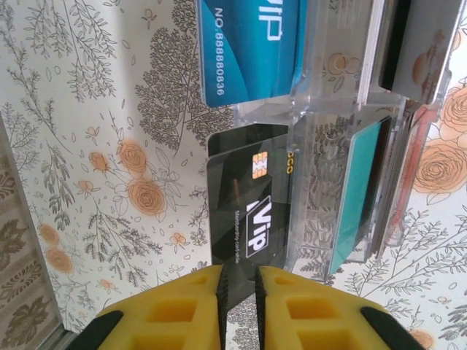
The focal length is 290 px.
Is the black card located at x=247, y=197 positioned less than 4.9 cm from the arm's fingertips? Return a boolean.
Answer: true
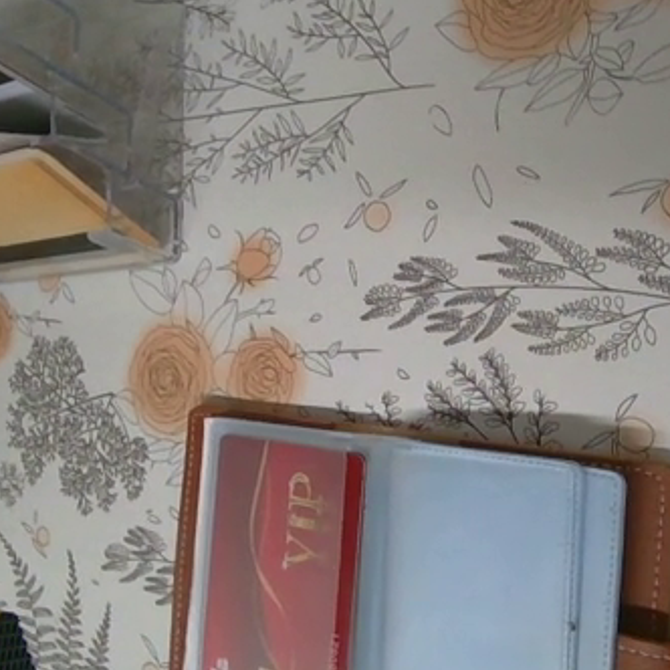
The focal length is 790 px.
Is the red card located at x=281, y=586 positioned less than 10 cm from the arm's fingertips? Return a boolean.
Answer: false
